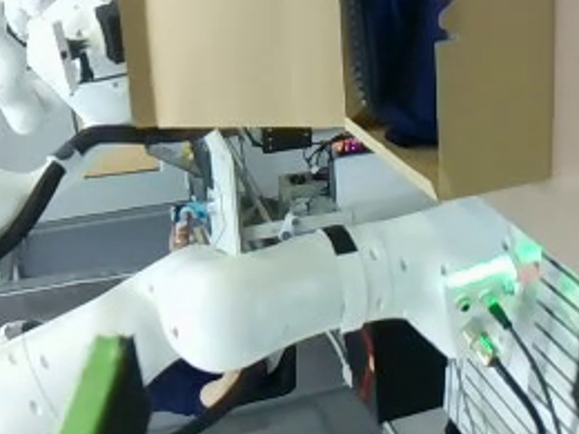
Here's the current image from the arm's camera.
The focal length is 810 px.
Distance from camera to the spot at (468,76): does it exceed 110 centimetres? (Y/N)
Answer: N
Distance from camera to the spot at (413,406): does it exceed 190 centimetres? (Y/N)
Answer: Y
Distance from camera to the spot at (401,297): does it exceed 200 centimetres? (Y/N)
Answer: N
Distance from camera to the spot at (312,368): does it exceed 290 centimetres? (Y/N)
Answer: Y
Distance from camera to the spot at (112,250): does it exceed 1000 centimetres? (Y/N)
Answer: N
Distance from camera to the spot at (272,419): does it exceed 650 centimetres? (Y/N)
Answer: N
